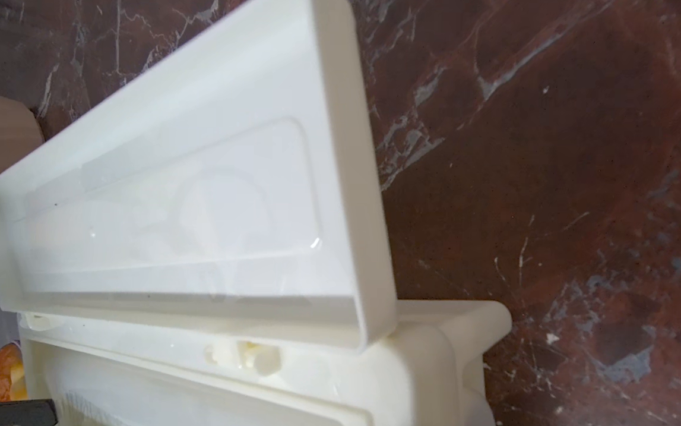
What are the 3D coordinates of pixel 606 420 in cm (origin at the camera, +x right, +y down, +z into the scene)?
(9.2, 6.7, 11.8)

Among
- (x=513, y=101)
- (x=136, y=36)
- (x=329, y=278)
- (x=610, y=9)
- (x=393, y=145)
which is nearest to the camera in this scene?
(x=329, y=278)

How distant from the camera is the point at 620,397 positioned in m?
0.115

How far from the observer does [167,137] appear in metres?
0.132

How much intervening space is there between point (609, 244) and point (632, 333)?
28mm

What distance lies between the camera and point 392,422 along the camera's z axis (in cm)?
8.8

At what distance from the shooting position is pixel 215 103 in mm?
109

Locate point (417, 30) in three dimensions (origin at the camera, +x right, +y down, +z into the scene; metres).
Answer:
(0.034, -0.071, 0.173)

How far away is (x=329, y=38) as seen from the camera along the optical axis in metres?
0.080

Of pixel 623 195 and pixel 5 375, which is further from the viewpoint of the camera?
pixel 5 375

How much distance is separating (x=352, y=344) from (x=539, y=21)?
12.2 cm

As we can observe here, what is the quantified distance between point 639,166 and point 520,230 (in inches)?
1.68

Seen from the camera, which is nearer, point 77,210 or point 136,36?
point 77,210

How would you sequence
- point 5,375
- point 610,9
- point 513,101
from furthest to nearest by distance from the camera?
point 5,375, point 513,101, point 610,9

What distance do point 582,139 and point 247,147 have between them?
106 millimetres

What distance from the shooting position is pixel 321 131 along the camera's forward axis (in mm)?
81

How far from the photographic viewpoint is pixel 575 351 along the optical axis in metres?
0.126

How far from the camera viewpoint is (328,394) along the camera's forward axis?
100mm

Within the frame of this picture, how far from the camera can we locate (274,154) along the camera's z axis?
98 millimetres

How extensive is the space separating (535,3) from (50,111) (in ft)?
1.718

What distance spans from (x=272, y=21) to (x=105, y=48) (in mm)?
365

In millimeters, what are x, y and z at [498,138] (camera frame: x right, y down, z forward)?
(60, -26, 147)

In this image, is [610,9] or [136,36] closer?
[610,9]
